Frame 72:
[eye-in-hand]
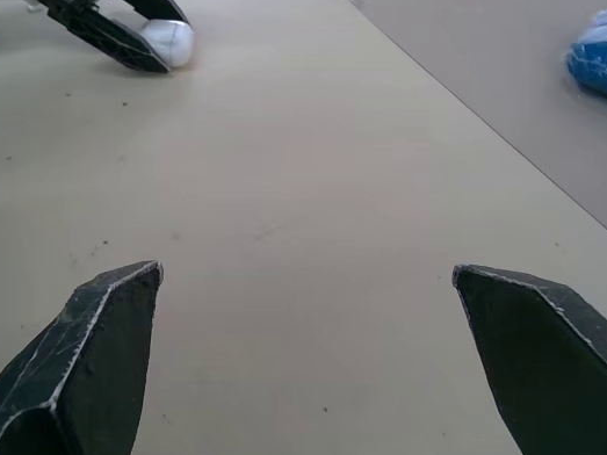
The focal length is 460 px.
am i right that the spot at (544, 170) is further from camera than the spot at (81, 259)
yes
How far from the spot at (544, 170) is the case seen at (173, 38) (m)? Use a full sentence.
The Euclidean distance from the case seen at (173, 38) to the spot at (544, 170) measures 0.304 m.
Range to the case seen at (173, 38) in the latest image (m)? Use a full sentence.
The case seen at (173, 38) in the latest image has a depth from the camera of 0.357 m.
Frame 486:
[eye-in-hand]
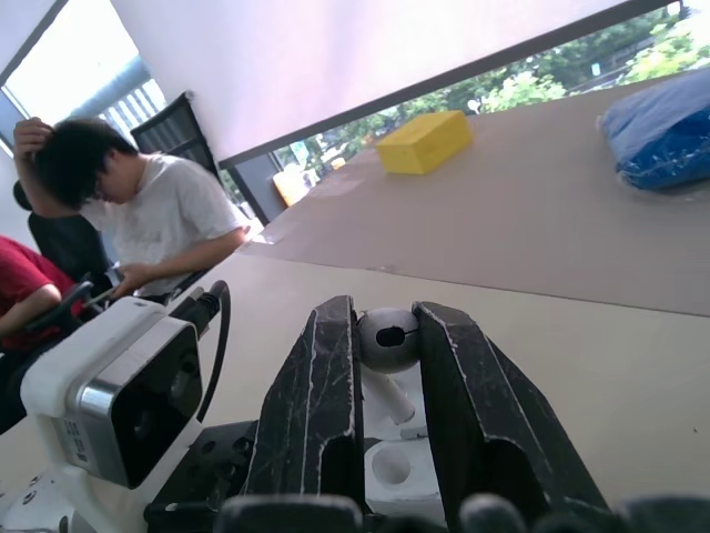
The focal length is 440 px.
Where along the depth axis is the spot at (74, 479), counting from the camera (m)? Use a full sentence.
The spot at (74, 479) lies at roughly 0.133 m from the camera.
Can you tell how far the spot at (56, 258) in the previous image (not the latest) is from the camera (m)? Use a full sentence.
The spot at (56, 258) in the previous image (not the latest) has a depth from the camera of 0.227 m.
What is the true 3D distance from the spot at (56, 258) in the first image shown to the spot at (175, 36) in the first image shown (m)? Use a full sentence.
A straight line from the spot at (56, 258) in the first image shown to the spot at (175, 36) in the first image shown would be 0.215 m long.
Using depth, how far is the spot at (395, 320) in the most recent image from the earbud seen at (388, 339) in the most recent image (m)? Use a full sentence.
Going straight from the spot at (395, 320) in the most recent image to the earbud seen at (388, 339) in the most recent image covers 0.005 m.
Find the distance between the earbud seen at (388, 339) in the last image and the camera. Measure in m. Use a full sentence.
The depth at the earbud seen at (388, 339) in the last image is 0.095 m.
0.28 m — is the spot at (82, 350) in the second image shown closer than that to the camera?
yes
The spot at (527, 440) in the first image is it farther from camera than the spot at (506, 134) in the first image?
no
